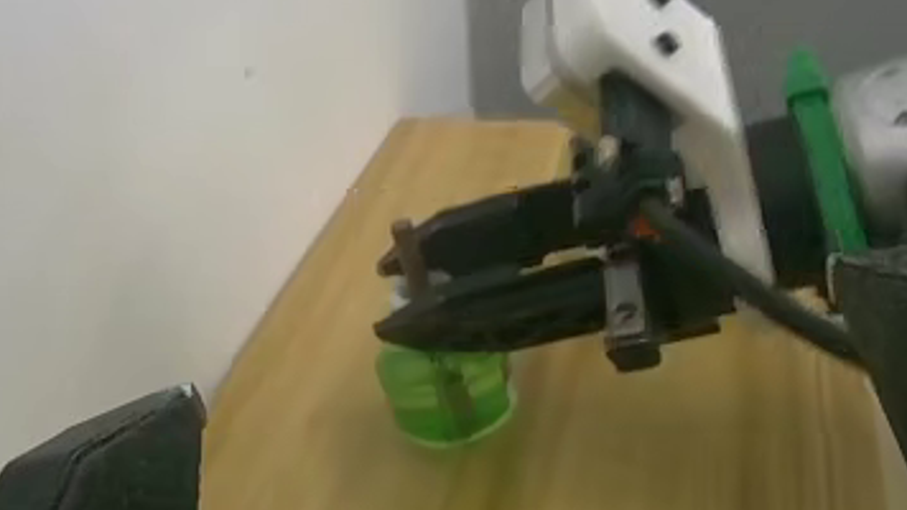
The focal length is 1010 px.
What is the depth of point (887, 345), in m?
0.10
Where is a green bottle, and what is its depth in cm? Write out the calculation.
Position in the image: (447, 393)
Edges: (388, 397), (513, 397)
Size in pixels = 513 - 388 = 125 px
True size: about 4.3 cm
Distance = focal length * true size / size in pixels = 1010 * 4.3 / 125 = 34.7 cm
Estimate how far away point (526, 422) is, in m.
0.35
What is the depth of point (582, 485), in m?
0.33
